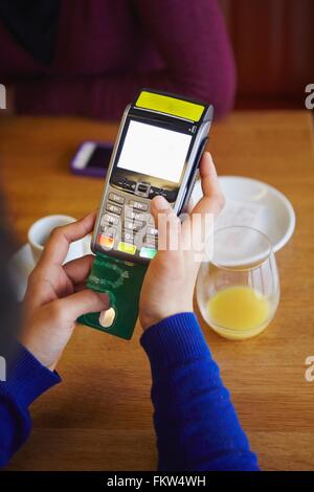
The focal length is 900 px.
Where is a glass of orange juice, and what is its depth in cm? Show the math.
Pixel: (239, 283)
Edge pixels: (234, 339), (243, 226)
Size in the image = √((243 − 234)² + (339 − 226)²) = 113 px
Real size ≈ 11.0 cm
Depth = focal length × real size ÷ size in the image = 900 × 11.0 ÷ 113 = 87.6 cm
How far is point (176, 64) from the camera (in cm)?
118.2
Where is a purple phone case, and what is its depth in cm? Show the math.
Pixel: (91, 170)
Edge pixels: (82, 175), (104, 141)
Size in the image = √((104 − 82)² + (175 − 141)²) = 40 px
Real size ≈ 4.8 cm
Depth = focal length × real size ÷ size in the image = 900 × 4.8 ÷ 40 = 108.0 cm
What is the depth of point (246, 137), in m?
1.151
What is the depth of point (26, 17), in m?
1.194
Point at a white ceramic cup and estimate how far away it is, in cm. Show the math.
Pixel: (44, 233)
Edge pixels: (28, 229), (88, 247)
Size in the image = √((88 − 28)² + (247 − 229)²) = 63 px
Real size ≈ 6.5 cm
Depth = focal length × real size ÷ size in the image = 900 × 6.5 ÷ 63 = 92.9 cm
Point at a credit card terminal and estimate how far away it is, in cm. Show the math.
Pixel: (132, 189)
Edge pixels: (101, 328), (174, 95)
Size in the image = √((174 − 101)² + (328 − 95)²) = 244 px
Real size ≈ 23.5 cm
Depth = focal length × real size ÷ size in the image = 900 × 23.5 ÷ 244 = 86.7 cm
